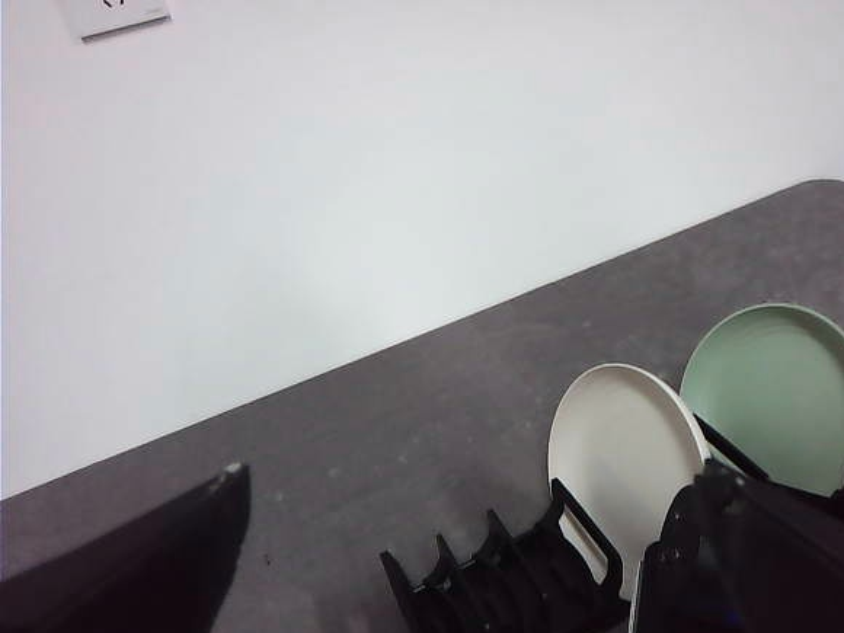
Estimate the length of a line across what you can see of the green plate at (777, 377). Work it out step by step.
True size ≈ 14.1 cm
Edge pixels: (741, 447), (841, 330)
Size in pixels = √((841 − 741)² + (447 − 330)²) = 154 px
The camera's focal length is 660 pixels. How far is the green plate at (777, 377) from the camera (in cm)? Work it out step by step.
Distance from the camera = focal length × true size ÷ size in pixels = 660 × 14.1 ÷ 154 = 60.4 cm
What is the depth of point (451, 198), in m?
0.873
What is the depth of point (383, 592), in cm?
63.3
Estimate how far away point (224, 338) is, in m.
0.842
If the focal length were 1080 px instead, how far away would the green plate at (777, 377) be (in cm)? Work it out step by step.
Distance from the camera = focal length × true size ÷ size in pixels = 1080 × 14.1 ÷ 154 = 98.9 cm
